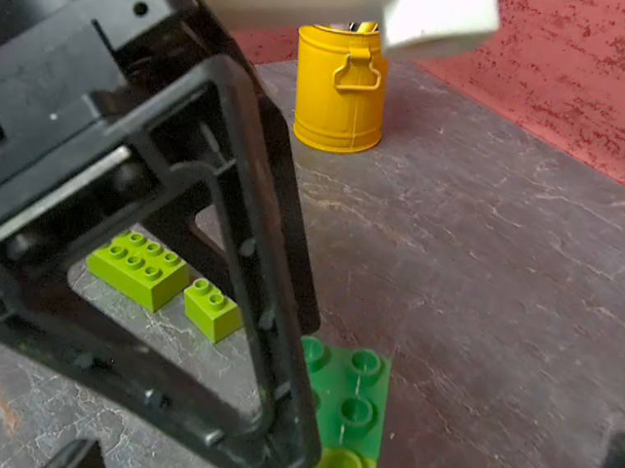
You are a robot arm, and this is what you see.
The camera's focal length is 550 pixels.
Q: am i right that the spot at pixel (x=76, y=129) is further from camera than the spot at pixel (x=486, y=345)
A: no
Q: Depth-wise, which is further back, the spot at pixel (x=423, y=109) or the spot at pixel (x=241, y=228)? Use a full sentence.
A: Of the spot at pixel (x=423, y=109) and the spot at pixel (x=241, y=228), the more remote from the camera is the spot at pixel (x=423, y=109).
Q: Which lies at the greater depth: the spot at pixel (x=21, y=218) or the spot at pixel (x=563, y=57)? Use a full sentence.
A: Of the spot at pixel (x=21, y=218) and the spot at pixel (x=563, y=57), the camera is farther from the spot at pixel (x=563, y=57).
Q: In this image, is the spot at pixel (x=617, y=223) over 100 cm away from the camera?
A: no
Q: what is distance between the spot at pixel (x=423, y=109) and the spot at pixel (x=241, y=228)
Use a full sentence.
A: The direct distance between the spot at pixel (x=423, y=109) and the spot at pixel (x=241, y=228) works out to 56.0 cm.
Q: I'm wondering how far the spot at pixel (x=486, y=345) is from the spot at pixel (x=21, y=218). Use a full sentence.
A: Going straight from the spot at pixel (x=21, y=218) to the spot at pixel (x=486, y=345) covers 30.9 cm.
